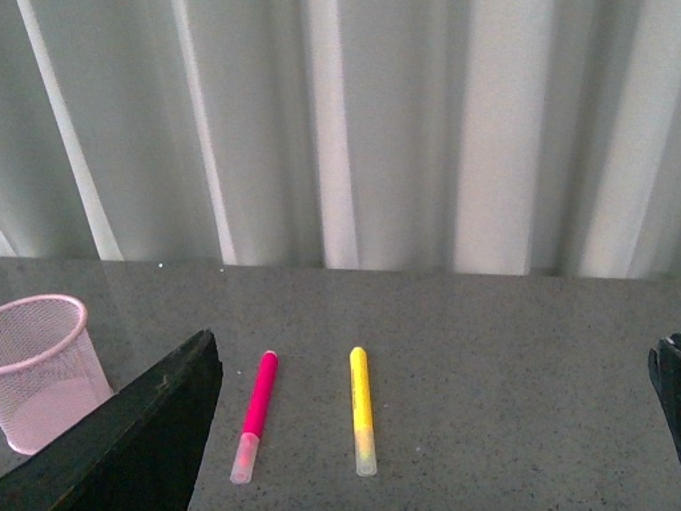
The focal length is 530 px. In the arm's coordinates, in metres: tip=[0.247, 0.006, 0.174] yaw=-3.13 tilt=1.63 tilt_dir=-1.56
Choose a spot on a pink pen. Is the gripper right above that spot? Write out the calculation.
Pink pen: pixel (257, 414)
Going straight down, the gripper lands: below the picture
Gap right in the picture ≈ -0.123 m
Gap up in the picture ≈ 0.246 m
Picture right, in the arm's axes = (cos(yaw), sin(yaw)) = (cos(-3.13), sin(-3.13)) = (-1.000, -0.012)
Picture up, in the arm's axes = (-sin(yaw), cos(yaw)) = (0.012, -1.000)
Move = gap right · picture right + gap up · picture up = -0.123 · (-1.000, -0.012) + 0.246 · (0.012, -1.000) = (0.126, -0.245) m
Goal = tip + move = (0.247, 0.006) + (0.126, -0.245) = (0.373, -0.239) m
Distance to move = √(0.126² + (-0.245)²) = 0.276 m
Lined up (within 0.02 m)? 0.276 ≥ 0.02, so no
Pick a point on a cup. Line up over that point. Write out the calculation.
Cup: pixel (33, 369)
Going straight down, the gripper lands: below the picture
Gap right in the picture ≈ -0.264 m
Gap up in the picture ≈ 0.209 m
Picture right, in the arm's axes = (cos(yaw), sin(yaw)) = (cos(-3.13), sin(-3.13)) = (-1.000, -0.012)
Picture up, in the arm's axes = (-sin(yaw), cos(yaw)) = (0.012, -1.000)
Move = gap right · picture right + gap up · picture up = -0.264 · (-1.000, -0.012) + 0.209 · (0.012, -1.000) = (0.267, -0.206) m
Goal = tip + move = (0.247, 0.006) + (0.267, -0.206) = (0.514, -0.200) m
Distance to move = √(0.267² + (-0.206)²) = 0.337 m
Lined up already (within 0.02 m)? 0.337 ≥ 0.02, so no
